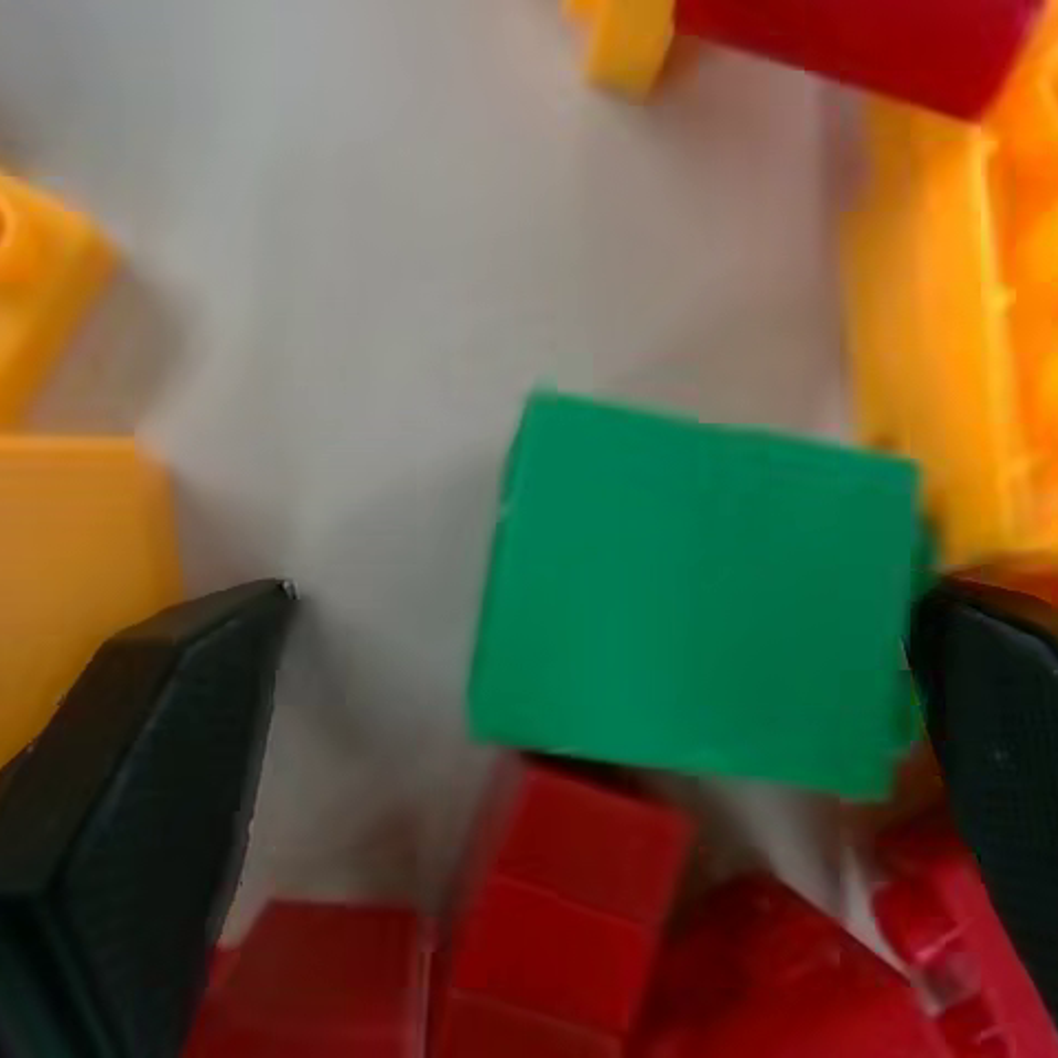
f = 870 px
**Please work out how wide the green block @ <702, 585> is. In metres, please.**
My estimate is 0.041 metres.

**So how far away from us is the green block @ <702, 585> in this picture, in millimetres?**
Maybe 82 millimetres.

